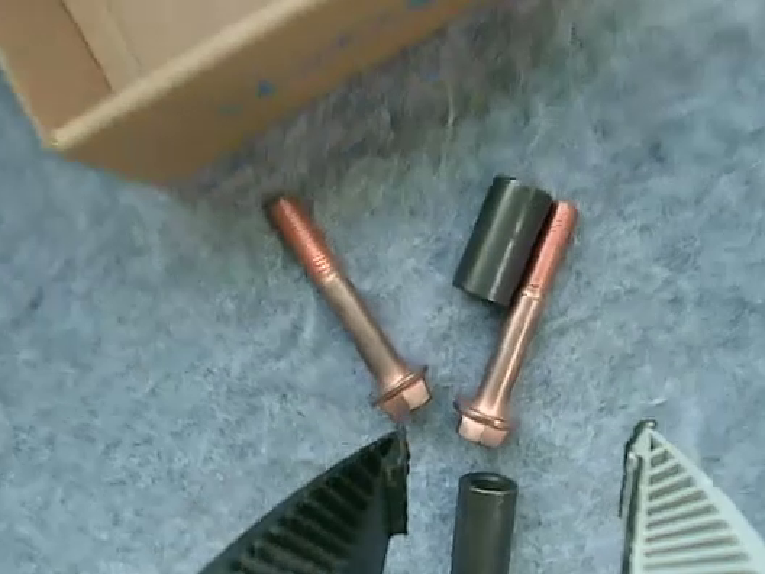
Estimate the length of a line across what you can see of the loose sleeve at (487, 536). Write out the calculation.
True size ≈ 1.7 cm
Edge pixels: (454, 533), (512, 539)
Apparent size = sqrt((512 - 454)^2 + (539 - 533)^2) = 58 px
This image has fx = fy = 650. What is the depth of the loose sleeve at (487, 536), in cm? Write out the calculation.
Distance from the camera = focal length * true size / apparent size = 650 * 1.7 / 58 = 19.1 cm
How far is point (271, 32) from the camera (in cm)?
14.4
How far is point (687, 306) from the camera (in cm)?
19.1
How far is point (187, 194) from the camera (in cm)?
19.9
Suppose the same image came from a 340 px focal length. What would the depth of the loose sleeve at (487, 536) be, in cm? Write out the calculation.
Distance from the camera = focal length * true size / apparent size = 340 * 1.7 / 58 = 10.0 cm
